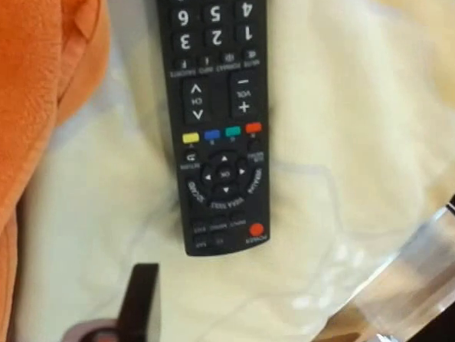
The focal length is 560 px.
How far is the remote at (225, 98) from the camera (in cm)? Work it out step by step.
Physical size: about 5.1 cm
Opposite edges: (167, 99), (268, 98)
Size in the image = sqrt((268 - 167)^2 + (99 - 98)^2) = 101 px
Depth = focal length * physical size / size in the image = 560 * 5.1 / 101 = 28.3 cm
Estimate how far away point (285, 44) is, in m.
0.282
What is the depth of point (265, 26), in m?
0.263
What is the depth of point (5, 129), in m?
0.238
